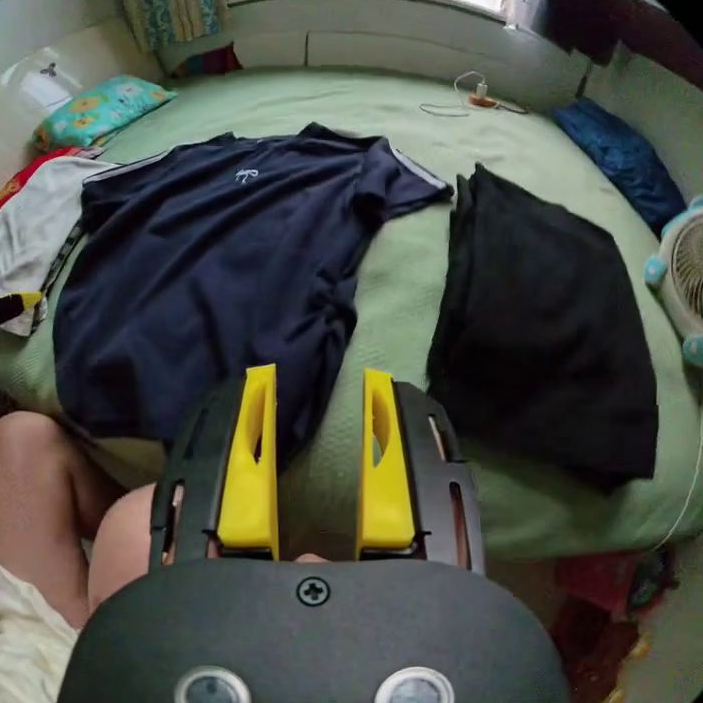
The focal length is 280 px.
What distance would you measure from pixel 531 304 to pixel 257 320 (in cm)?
23.9

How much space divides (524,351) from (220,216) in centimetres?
35.3

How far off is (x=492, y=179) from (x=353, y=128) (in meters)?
0.31

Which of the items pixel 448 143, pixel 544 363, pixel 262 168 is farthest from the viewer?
pixel 448 143

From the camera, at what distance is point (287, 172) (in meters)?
0.34

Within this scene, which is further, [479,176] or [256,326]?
[479,176]

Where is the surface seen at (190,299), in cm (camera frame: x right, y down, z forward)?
(-16.1, -5.6, 25.2)

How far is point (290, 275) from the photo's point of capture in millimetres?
259

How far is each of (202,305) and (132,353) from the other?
0.09m

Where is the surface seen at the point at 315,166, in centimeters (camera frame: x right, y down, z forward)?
(-4.4, -25.9, 34.4)

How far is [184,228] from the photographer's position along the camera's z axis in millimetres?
292

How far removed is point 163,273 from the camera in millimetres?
263

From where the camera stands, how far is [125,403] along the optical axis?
0.696 feet

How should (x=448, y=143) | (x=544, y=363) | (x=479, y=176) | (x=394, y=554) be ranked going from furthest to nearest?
1. (x=448, y=143)
2. (x=479, y=176)
3. (x=544, y=363)
4. (x=394, y=554)

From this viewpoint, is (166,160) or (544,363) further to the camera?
(166,160)

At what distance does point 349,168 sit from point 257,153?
0.517 ft

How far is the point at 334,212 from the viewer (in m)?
0.31

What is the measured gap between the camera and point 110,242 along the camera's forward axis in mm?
280

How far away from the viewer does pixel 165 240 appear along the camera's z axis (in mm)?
285

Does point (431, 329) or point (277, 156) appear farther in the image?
point (277, 156)

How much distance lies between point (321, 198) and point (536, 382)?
0.994 ft

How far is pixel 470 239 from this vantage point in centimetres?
25.1

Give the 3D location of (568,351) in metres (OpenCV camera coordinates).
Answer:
(0.193, -0.005, 0.208)
